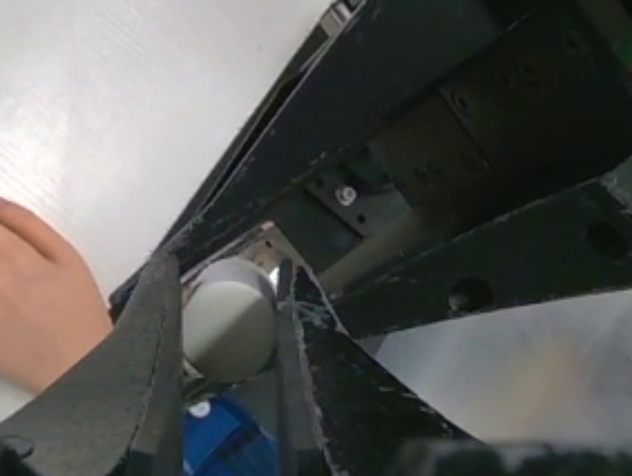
Query: The surface at (577, 396) is how far from the surface at (255, 405) in cm?
Result: ~28.3 cm.
Query: The surface at (425, 115) is how far from the surface at (224, 287) in cm?
Result: ~8.9 cm.
Query: The surface at (400, 273) is how far from the surface at (85, 233) in cm?
Result: ~38.4 cm.
Query: Check the photo: how much farther is the surface at (255, 405) than the surface at (425, 115) in cm?
Result: ~35.5 cm.
Query: Are the camera and the surface at (577, 396) separated by more than 100 cm?
Result: No.
Query: What's the distance from my viewpoint to the surface at (224, 287) in cm?
Result: ~13.0 cm.
Query: From where this photo was taken, how far away is the surface at (85, 233) in cm?
Result: ~53.3 cm.
